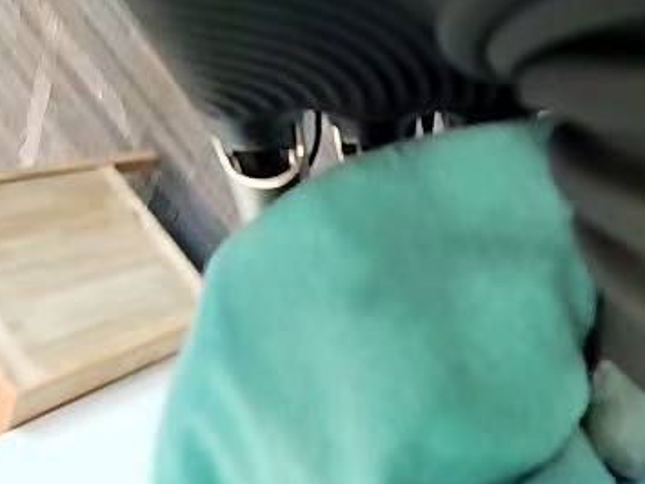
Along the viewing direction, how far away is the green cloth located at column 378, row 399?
Maybe 8.1 cm.
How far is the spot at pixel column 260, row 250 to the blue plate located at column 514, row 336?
I don't see any blue plate in this image.
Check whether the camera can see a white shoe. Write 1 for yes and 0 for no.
0
